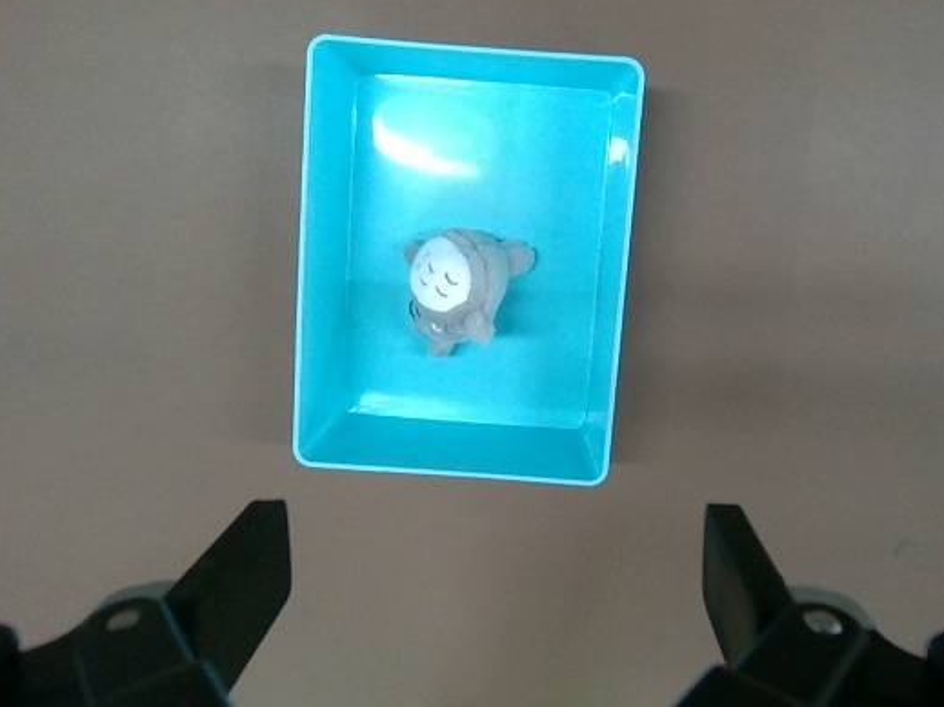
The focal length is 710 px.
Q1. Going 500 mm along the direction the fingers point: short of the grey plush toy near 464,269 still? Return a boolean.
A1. false

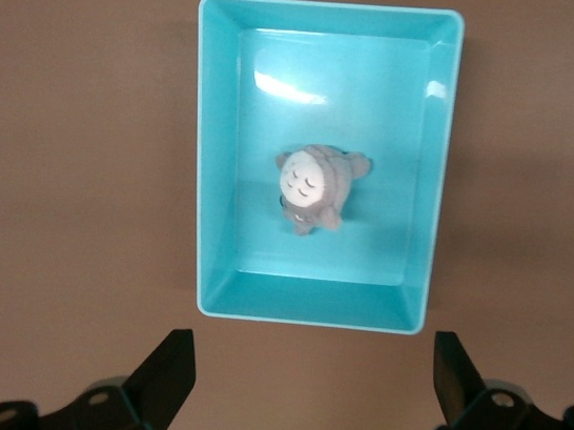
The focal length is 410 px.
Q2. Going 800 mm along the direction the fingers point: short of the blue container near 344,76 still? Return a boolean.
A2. false

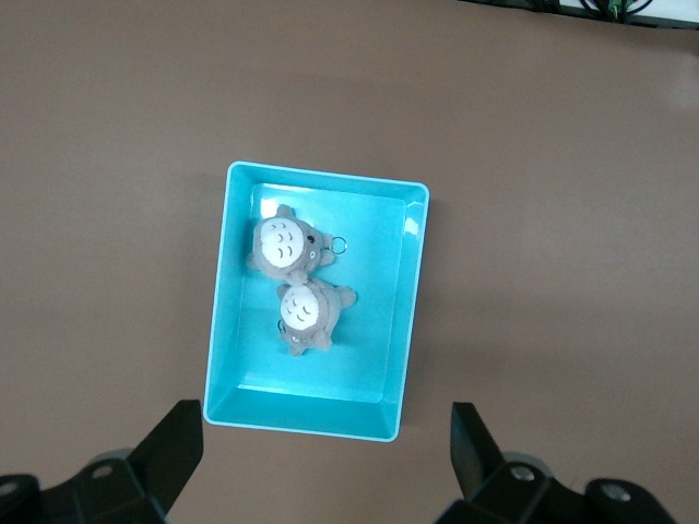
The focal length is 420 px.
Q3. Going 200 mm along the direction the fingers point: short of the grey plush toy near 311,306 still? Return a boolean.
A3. true

